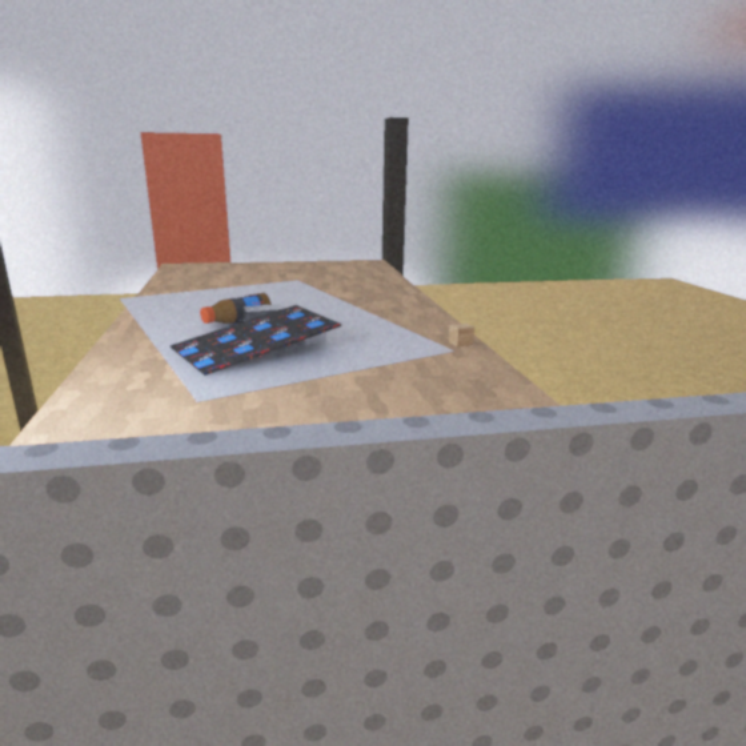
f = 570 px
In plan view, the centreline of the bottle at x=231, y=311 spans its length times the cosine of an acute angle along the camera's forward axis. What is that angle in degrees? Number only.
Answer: 46
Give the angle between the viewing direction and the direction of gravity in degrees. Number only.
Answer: 69
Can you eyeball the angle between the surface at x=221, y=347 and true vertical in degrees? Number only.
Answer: 81
